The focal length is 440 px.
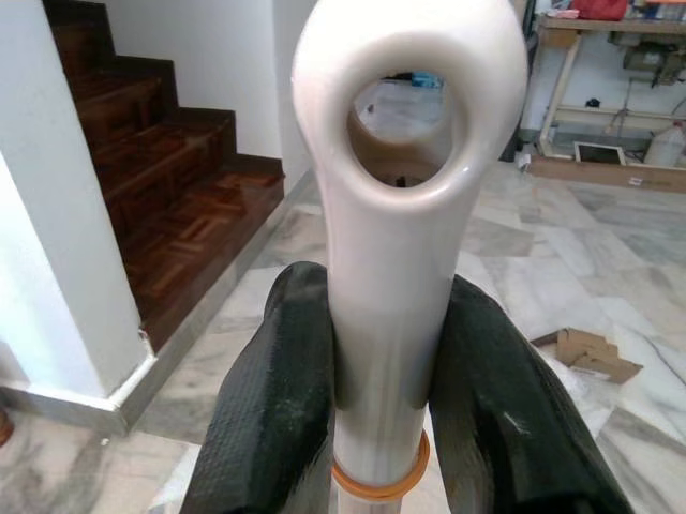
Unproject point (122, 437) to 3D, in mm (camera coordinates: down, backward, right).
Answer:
(402, -957, -498)

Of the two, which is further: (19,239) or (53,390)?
(53,390)

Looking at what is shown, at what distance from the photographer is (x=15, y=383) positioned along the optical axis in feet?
3.166

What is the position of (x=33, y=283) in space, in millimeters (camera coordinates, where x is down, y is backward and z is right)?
(50, -777, -564)

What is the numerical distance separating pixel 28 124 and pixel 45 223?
6.19 inches

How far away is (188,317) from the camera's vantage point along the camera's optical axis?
1.135 m

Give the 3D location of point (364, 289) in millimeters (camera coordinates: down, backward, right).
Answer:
(5, -67, 3)

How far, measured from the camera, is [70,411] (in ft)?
3.151

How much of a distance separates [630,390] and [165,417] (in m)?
1.129

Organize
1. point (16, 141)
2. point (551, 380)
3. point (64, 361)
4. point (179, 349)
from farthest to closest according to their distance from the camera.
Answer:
point (179, 349)
point (64, 361)
point (16, 141)
point (551, 380)

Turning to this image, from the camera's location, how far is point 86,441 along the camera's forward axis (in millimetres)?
948

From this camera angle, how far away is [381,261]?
0.207 ft

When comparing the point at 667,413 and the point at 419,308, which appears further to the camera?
the point at 667,413

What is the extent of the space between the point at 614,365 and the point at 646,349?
0.641 feet

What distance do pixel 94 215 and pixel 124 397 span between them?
406 millimetres

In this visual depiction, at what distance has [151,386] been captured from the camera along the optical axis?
1022mm

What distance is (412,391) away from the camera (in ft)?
0.273

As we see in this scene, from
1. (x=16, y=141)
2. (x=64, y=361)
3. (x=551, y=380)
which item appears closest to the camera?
(x=551, y=380)

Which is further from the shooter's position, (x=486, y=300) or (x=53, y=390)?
(x=53, y=390)

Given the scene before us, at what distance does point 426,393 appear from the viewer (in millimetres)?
87

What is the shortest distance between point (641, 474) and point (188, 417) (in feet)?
3.231

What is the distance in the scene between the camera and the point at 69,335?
32.66 inches

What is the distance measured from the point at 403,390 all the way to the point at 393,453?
0.072ft
